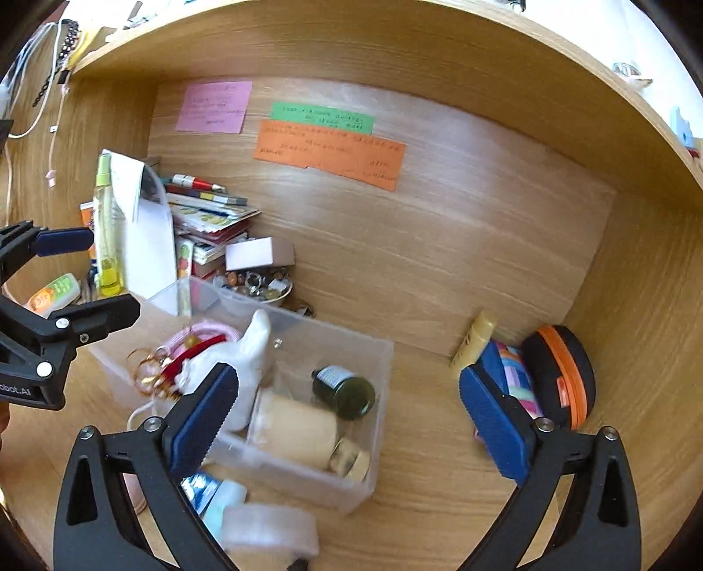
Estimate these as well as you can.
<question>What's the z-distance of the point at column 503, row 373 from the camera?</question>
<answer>0.284 m</answer>
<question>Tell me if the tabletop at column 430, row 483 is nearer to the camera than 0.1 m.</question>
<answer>no</answer>
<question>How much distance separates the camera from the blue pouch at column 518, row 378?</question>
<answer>0.274 m</answer>
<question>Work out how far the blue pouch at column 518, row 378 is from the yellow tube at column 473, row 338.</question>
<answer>0.084 m</answer>
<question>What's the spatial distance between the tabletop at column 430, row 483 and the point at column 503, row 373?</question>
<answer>0.160 m</answer>
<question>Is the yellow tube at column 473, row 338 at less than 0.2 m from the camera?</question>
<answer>no</answer>
